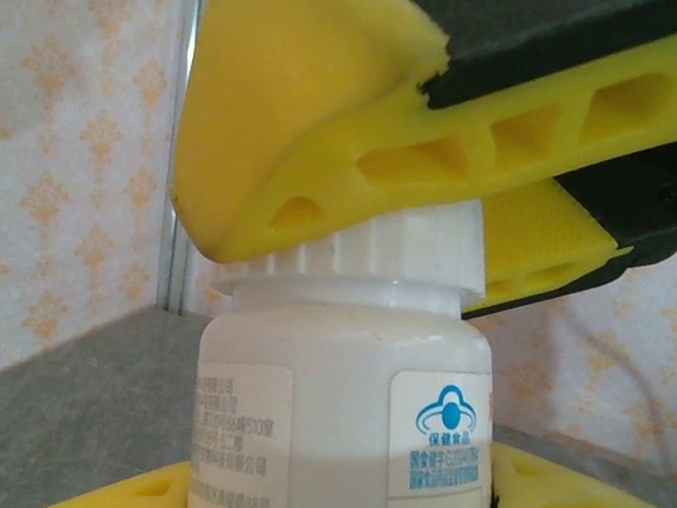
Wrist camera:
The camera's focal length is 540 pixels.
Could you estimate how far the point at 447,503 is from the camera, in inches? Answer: 2.6
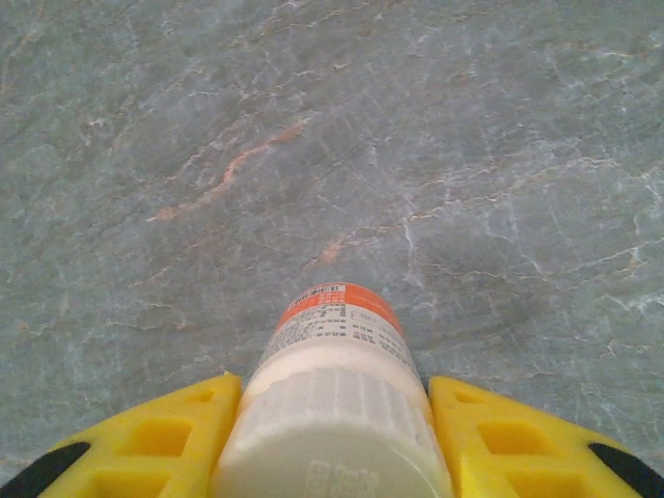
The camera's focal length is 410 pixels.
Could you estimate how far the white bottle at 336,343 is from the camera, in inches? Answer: 3.4
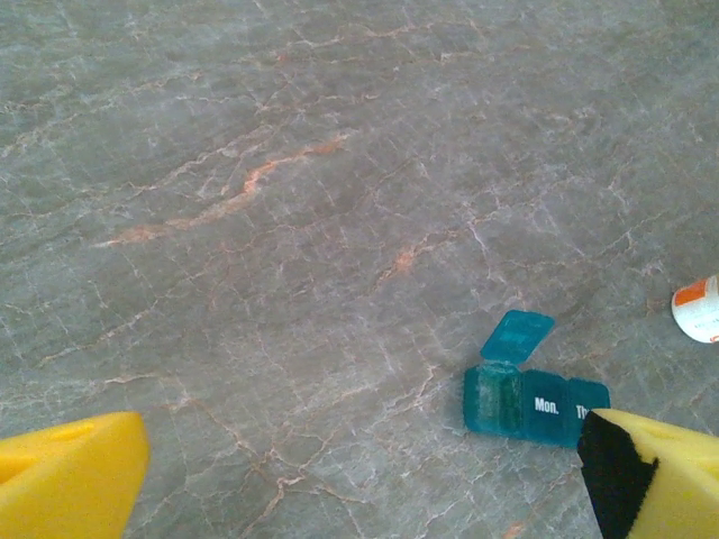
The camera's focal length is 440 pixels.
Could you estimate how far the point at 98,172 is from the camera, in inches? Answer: 10.6
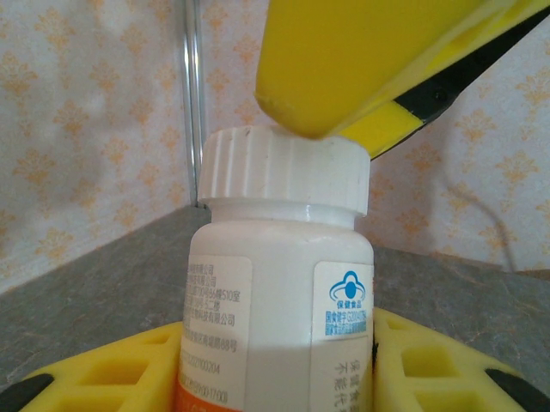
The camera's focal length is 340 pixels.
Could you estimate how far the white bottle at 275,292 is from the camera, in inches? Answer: 2.6
